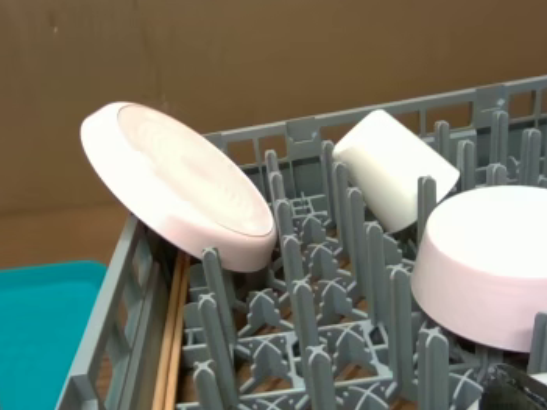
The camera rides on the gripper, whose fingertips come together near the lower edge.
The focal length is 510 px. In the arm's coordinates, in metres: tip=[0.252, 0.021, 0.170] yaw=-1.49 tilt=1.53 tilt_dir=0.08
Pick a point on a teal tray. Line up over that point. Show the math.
Teal tray: at (2, 318)
Going straight down, the gripper lands: below the picture
Gap right in the picture ≈ -0.246 m
Gap up in the picture ≈ 0.291 m
Picture right, in the arm's axes = (cos(yaw), sin(yaw)) = (cos(-1.49), sin(-1.49)) = (0.081, -0.997)
Picture up, in the arm's axes = (-sin(yaw), cos(yaw)) = (0.997, 0.081)
Move = gap right × picture right + gap up × picture up = -0.246 × (0.081, -0.997) + 0.291 × (0.997, 0.081) = (0.270, 0.269) m
Goal = tip + move = (0.252, 0.021) + (0.270, 0.269) = (0.522, 0.290) m
Distance to move = √(0.270² + 0.269²) = 0.381 m
Lined up to begin with (within 0.02 m)? 0.381 ≥ 0.02, so no
